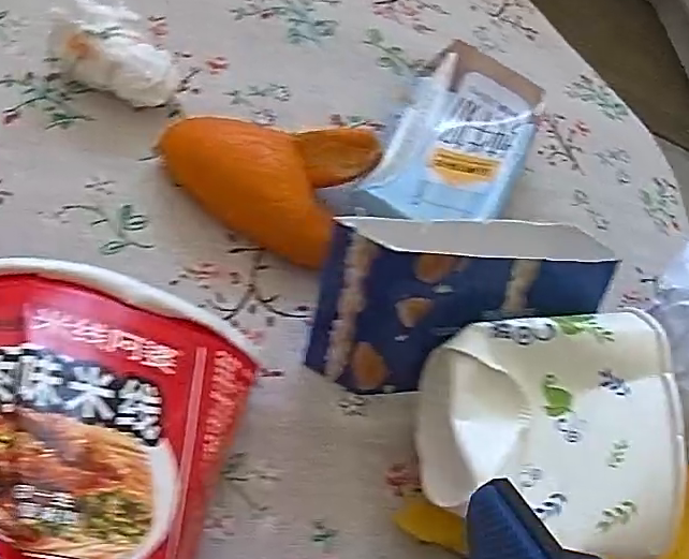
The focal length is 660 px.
1. Seen from the camera, which is farther off, the crushed white paper cup at <558, 434> or the red noodle cup at <32, 434>?
Options: the red noodle cup | the crushed white paper cup
the crushed white paper cup
2. Can you tell me which is farther away, the point at <544, 37> or the light blue carton at <467, 144>?
Options: the light blue carton at <467, 144> | the point at <544, 37>
the point at <544, 37>
3. Between the small tissue wad at <113, 53> and the dark blue snack box at <451, 294>, which is nearer the lens?
Options: the dark blue snack box | the small tissue wad
the dark blue snack box
4. which one is more distant the point at <455, 153> or the point at <628, 70>
Options: the point at <455, 153> | the point at <628, 70>
the point at <628, 70>
